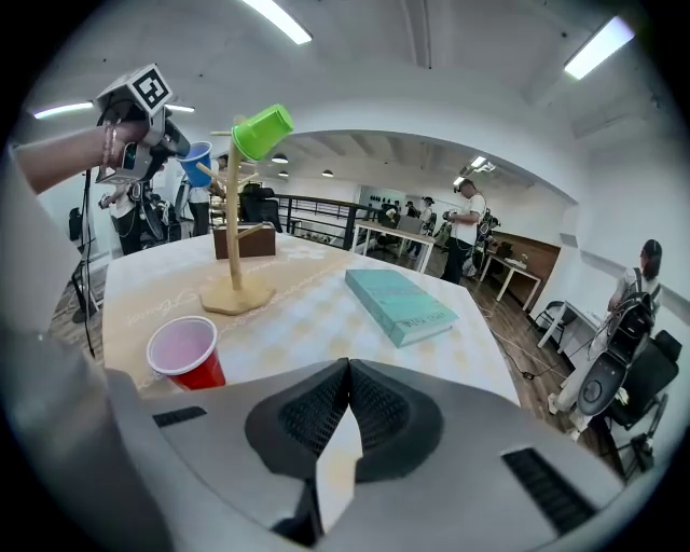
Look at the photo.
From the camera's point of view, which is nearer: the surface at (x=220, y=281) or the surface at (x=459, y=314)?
the surface at (x=220, y=281)
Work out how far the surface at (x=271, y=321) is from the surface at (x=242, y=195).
approximately 2.749 meters
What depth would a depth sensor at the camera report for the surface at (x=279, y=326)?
approximately 0.264 meters
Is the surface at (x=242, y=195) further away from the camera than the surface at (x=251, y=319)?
yes
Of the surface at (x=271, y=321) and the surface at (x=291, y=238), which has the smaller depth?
the surface at (x=271, y=321)
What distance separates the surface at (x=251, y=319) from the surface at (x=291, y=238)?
approximately 0.615 meters
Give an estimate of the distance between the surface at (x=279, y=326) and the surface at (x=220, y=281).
approximately 0.210 meters
